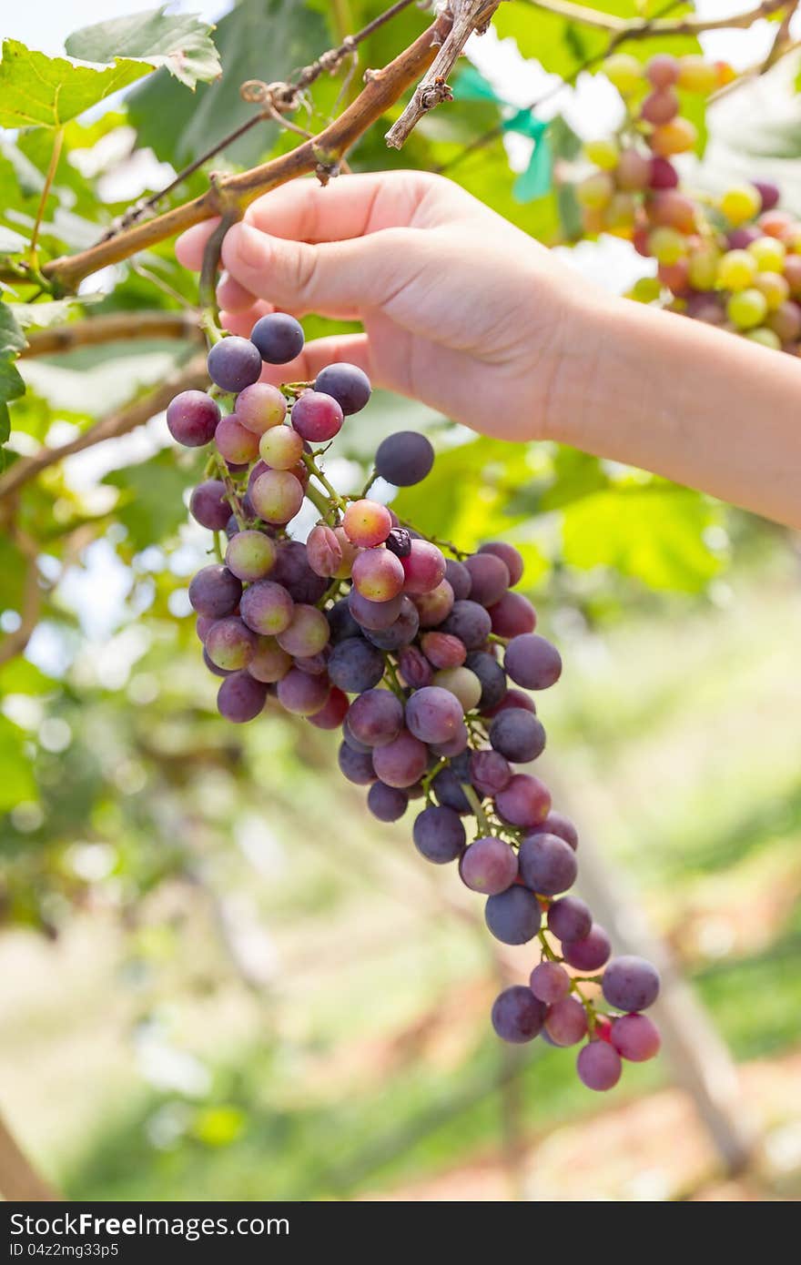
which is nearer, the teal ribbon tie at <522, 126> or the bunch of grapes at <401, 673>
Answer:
bunch of grapes
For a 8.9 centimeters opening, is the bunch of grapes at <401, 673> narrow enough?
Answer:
nope
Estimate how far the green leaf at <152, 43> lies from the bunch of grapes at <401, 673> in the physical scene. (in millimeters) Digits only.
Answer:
250
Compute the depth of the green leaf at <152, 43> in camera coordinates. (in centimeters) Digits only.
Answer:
59.0
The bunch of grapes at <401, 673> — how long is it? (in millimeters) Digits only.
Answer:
287
